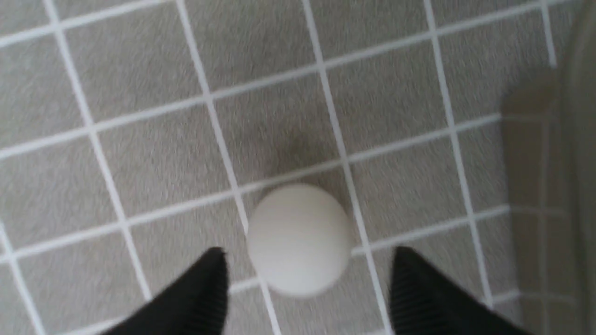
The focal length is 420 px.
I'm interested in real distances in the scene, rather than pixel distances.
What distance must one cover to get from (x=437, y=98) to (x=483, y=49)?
1.02 inches

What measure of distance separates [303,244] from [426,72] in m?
0.084

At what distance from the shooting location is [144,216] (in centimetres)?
16.7

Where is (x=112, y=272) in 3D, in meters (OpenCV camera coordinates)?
(-0.075, 0.040, 0.169)

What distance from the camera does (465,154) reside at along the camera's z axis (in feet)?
0.563

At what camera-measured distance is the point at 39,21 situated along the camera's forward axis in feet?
0.512

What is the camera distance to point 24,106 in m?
0.159

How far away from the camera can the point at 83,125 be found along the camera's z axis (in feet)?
0.530

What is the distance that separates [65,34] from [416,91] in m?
0.135

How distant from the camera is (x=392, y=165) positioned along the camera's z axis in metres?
0.171

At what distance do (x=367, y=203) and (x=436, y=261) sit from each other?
39 millimetres

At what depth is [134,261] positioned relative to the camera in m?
0.169

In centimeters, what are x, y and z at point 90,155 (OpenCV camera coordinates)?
(-8.1, -0.7, 16.3)

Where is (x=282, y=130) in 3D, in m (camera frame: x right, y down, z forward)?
(-0.007, -0.017, 0.166)

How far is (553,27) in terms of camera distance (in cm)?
16.8

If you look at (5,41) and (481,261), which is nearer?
(5,41)

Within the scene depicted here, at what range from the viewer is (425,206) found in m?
0.173

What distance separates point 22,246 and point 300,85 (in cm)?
12.6
